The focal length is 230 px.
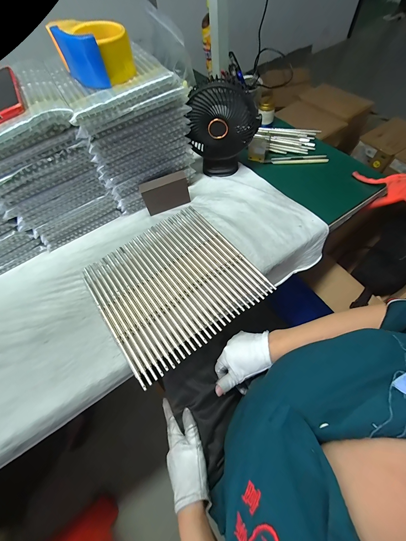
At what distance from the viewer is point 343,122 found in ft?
3.544

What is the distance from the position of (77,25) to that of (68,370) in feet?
1.750

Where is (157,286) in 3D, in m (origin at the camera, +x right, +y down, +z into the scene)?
(-0.082, 0.029, 0.423)

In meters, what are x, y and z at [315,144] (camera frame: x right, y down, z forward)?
(0.277, -0.311, 0.576)

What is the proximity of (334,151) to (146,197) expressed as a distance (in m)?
0.448

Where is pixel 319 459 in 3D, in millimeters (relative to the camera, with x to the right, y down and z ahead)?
(90, 145, 179)

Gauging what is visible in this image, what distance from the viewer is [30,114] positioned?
13.25 inches

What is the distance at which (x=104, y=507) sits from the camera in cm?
82.6

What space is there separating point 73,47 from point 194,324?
0.446 meters

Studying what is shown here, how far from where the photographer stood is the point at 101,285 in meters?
0.438

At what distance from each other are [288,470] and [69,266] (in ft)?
1.568

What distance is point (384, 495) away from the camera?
0.149 m

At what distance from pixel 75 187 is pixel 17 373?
1.094ft

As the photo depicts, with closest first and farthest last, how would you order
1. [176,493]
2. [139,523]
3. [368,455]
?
1. [368,455]
2. [176,493]
3. [139,523]

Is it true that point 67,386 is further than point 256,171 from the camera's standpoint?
No

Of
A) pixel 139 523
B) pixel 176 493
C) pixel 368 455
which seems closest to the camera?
pixel 368 455

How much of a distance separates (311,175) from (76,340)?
604 millimetres

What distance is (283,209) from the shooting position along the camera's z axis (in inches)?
19.19

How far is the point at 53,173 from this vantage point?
0.404 meters

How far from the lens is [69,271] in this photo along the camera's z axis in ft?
1.542

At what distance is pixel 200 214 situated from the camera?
51.0 centimetres

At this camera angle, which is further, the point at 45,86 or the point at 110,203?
the point at 110,203

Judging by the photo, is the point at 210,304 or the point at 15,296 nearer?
the point at 210,304
